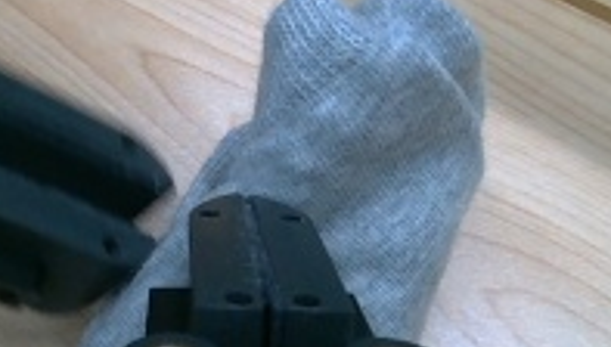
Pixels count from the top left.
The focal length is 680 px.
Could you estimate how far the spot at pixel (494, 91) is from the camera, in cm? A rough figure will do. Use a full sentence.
The spot at pixel (494, 91) is at a depth of 17cm.
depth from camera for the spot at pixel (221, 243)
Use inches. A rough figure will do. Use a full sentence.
The z-distance from the camera to the spot at pixel (221, 243) is 3in.
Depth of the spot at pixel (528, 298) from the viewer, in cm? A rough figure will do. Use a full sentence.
The spot at pixel (528, 298) is at a depth of 13cm.
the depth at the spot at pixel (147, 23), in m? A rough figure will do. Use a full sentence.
The distance between the lens and the spot at pixel (147, 23) is 0.17m.
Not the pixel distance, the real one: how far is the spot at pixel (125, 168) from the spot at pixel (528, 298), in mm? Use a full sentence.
The distance of the spot at pixel (125, 168) from the spot at pixel (528, 298) is about 79mm.
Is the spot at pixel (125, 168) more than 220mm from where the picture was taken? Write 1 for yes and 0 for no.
0
